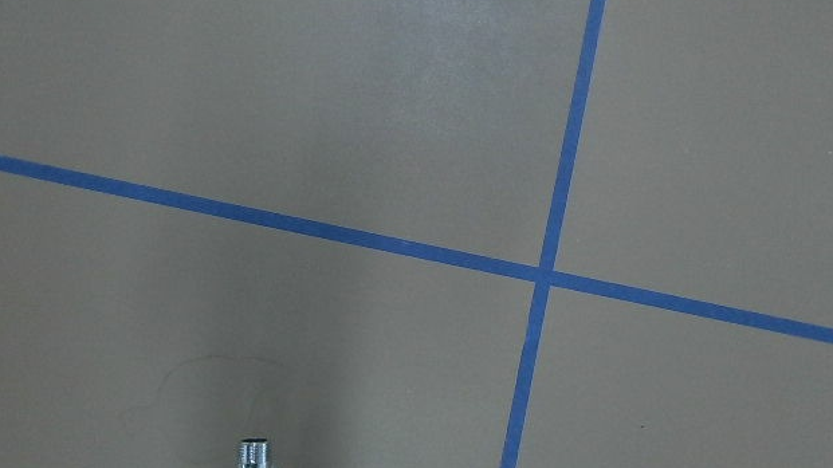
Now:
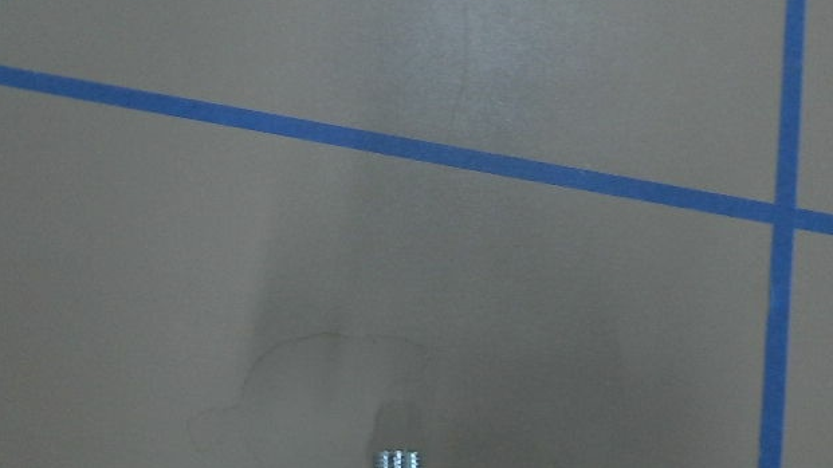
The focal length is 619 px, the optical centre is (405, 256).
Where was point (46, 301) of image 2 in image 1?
[101, 342]
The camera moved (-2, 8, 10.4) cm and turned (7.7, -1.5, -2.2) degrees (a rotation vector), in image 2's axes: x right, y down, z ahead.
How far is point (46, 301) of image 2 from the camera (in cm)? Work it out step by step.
Same point in image 1: (101, 342)
Lens distortion: small
Without the rotation = (101, 342) rotated by (-7.7, 1.5, 2.2) degrees = (108, 415)
Parallax in y = 415 - 301 = 114 px
Pixels from centre = 415 - 256 = 159 px
Depth = (focal length * move down - pixels from centre * move ahead) / parallax = (619 * 8 - 159 * 10.4) / 114 = (4952 - 1653.6) / 114 = 3298.4 / 114 = 28.9 cm
